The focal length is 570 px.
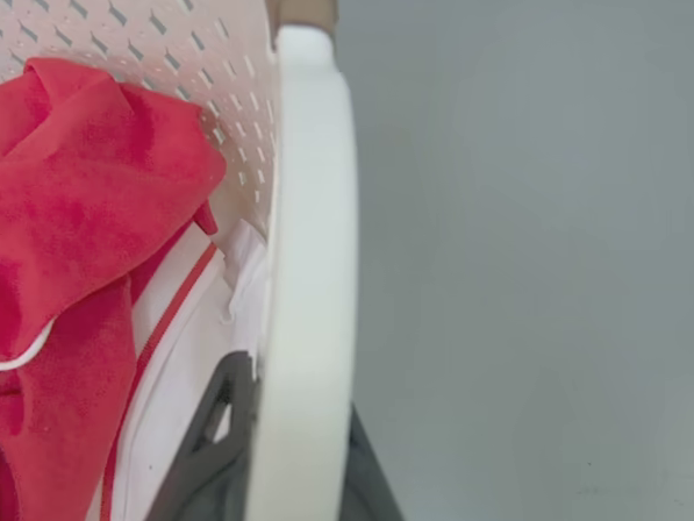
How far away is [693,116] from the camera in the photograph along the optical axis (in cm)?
23.2

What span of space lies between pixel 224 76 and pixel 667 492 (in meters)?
0.206

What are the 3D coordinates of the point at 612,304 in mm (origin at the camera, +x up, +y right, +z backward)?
(-16, 96, -224)

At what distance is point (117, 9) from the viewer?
5.36 inches

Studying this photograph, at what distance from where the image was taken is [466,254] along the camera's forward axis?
0.226m

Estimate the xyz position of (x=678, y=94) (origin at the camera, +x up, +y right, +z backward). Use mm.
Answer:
(63, 124, -234)

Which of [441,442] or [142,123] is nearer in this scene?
[142,123]

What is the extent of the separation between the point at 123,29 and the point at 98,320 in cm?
7.6

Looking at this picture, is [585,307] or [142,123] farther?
[585,307]

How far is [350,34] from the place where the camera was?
0.778 ft

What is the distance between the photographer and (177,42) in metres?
0.139

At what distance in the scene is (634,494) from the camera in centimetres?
21.6

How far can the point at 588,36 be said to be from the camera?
0.777ft

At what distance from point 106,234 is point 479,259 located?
143mm

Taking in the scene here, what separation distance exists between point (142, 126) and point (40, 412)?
78mm

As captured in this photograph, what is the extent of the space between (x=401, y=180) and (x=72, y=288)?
139mm

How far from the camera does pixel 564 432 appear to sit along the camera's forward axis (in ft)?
0.717

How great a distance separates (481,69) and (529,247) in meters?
0.072

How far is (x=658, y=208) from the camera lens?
228 millimetres

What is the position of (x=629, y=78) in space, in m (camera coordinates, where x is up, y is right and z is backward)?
(0.069, 0.107, -0.234)
